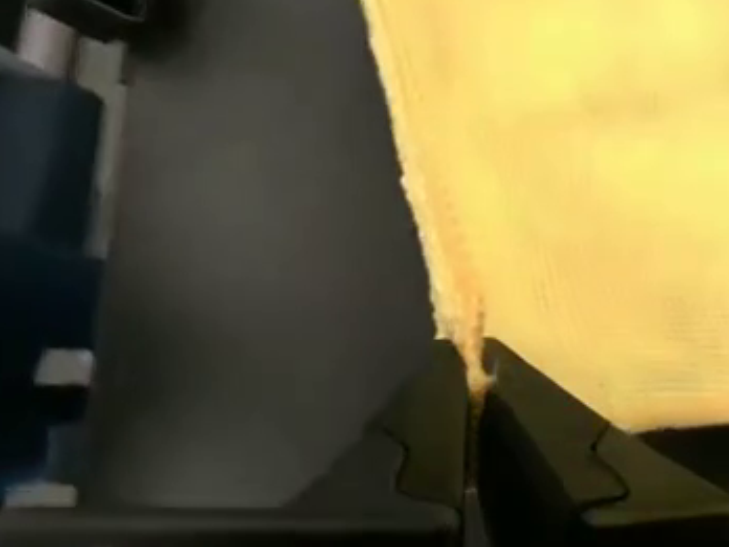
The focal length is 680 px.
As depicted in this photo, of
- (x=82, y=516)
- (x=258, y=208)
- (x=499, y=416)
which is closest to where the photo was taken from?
(x=82, y=516)

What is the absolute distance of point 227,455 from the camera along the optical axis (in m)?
0.242

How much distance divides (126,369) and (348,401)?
0.116m

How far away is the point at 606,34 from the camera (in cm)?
17.5

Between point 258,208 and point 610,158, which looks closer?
point 610,158

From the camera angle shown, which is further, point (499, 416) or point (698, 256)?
point (698, 256)

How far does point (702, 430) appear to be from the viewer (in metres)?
0.154

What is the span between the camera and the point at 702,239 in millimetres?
155

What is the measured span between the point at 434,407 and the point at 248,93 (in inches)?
8.50

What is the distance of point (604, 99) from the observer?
172 mm

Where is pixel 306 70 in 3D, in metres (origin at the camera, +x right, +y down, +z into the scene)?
(-0.021, -0.076, 0.251)

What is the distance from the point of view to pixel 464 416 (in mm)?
77

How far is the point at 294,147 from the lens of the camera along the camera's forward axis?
24.8 centimetres

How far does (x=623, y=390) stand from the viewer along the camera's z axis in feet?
0.502

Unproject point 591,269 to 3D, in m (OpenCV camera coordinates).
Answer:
(0.056, -0.001, 0.163)

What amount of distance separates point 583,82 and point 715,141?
0.121 ft

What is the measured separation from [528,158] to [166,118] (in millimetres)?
183

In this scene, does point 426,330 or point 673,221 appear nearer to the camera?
point 673,221

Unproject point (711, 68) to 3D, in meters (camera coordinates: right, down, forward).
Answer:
(0.086, -0.051, 0.161)

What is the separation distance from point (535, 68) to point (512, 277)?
0.196 feet

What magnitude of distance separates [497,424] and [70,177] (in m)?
1.106

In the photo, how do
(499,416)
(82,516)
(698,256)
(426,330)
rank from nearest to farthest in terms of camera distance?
(82,516) < (499,416) < (698,256) < (426,330)

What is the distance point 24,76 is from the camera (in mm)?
1112
